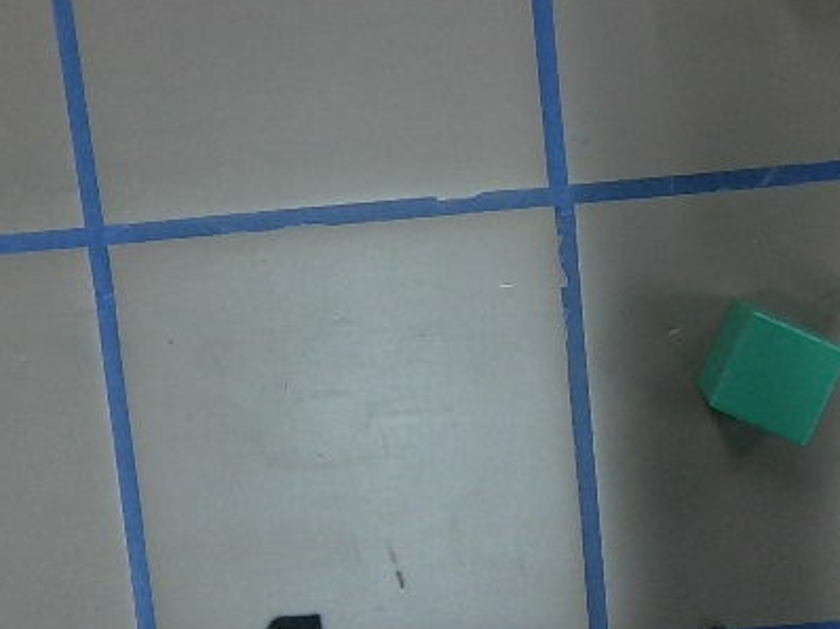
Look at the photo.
<question>In a selfie-style mirrored version of this photo, is the green block near (771, 372) on the left side?</question>
<answer>yes</answer>
<question>If x were measured rightward from the left edge, which of the green block near (771, 372) and the image centre would have the higher x, the object or the centre?</question>
<answer>the object</answer>
